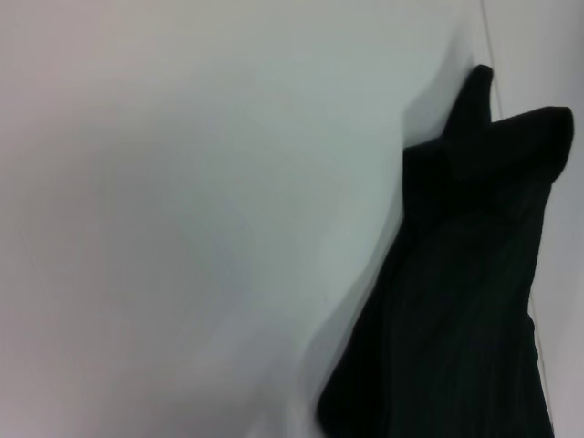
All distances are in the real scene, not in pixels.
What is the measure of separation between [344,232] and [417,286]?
63 millimetres

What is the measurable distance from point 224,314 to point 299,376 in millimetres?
49

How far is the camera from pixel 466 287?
0.290 metres

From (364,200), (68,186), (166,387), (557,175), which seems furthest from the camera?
(557,175)

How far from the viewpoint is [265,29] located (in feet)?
0.576

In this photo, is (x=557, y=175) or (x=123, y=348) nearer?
(x=123, y=348)

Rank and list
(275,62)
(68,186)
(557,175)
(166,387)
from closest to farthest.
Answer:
(68,186) → (166,387) → (275,62) → (557,175)

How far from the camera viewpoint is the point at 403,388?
254mm

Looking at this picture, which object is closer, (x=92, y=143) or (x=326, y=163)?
(x=92, y=143)

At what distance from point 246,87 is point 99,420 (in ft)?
0.328

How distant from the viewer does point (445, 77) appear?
1.014 feet

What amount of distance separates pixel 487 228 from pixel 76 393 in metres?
0.216

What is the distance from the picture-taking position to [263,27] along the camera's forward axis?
0.573 feet

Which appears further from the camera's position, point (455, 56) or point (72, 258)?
point (455, 56)

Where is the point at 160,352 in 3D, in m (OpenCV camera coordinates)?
(-0.032, 0.034, 0.143)

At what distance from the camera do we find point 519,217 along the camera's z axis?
0.280 metres

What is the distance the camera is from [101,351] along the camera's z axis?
0.129 metres

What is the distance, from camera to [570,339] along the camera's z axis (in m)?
0.670

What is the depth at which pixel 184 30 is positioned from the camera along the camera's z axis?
5.80 inches

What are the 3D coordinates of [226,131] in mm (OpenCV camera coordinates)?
(-17, -26, 162)

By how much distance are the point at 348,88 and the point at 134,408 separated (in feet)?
0.468

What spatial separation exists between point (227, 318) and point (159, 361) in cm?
2.7

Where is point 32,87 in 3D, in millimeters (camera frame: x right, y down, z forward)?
(-51, -27, 114)
